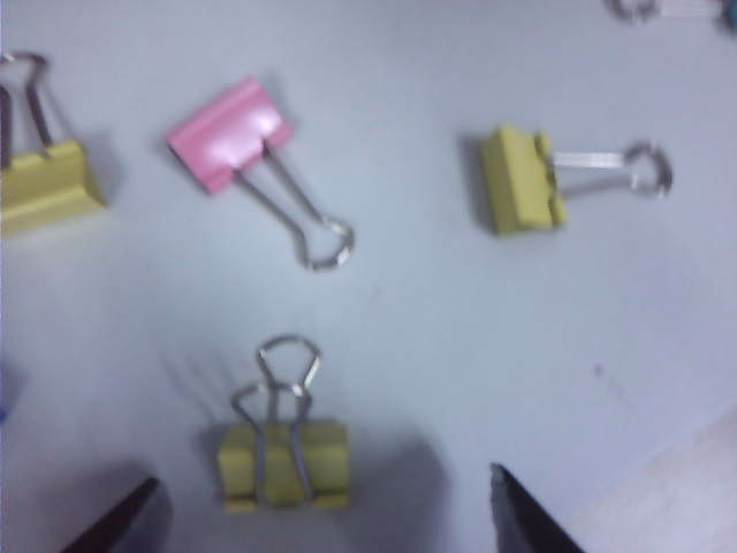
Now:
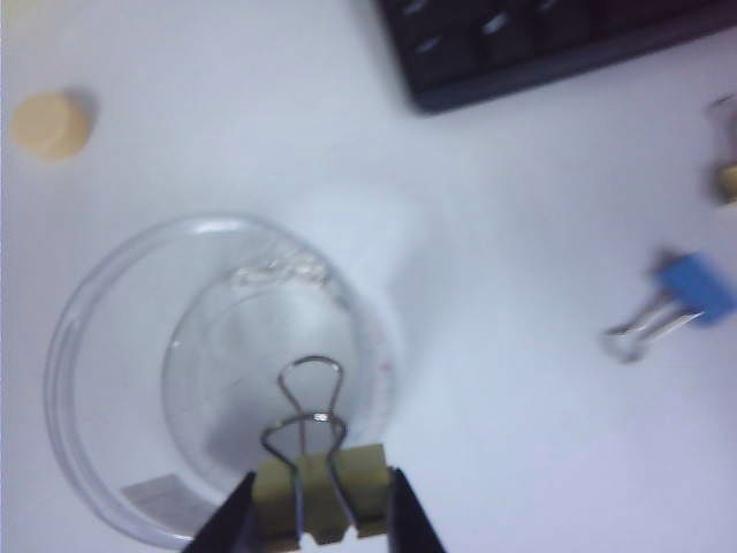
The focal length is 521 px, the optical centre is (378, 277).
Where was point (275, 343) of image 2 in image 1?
out of view
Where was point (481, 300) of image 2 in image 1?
out of view
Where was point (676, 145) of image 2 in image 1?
out of view
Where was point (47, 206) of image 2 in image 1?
out of view
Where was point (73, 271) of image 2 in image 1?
out of view
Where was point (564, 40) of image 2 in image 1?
out of view
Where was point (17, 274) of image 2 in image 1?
out of view
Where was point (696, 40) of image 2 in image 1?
out of view
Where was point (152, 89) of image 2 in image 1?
out of view
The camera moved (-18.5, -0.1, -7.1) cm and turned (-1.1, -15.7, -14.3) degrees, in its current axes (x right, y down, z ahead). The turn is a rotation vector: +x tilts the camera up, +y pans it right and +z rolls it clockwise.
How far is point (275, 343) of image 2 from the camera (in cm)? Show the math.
Match in image 1: out of view, so can't triangulate
Estimated depth: about 22.0 cm
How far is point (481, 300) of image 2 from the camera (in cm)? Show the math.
Match in image 1: out of view, so can't triangulate
Estimated depth: about 21.2 cm
